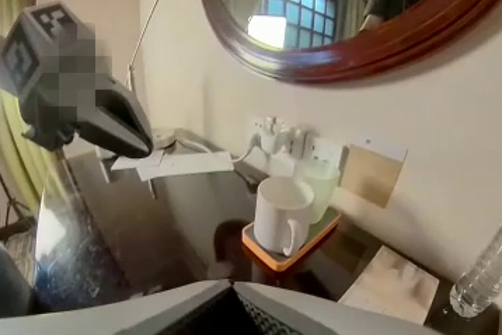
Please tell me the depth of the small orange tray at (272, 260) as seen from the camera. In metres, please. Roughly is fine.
0.30 metres
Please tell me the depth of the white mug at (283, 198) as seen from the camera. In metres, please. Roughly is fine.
0.34 metres
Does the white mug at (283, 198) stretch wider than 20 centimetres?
No
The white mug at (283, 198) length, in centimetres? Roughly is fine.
12 centimetres
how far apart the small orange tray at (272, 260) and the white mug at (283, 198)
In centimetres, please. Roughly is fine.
10 centimetres
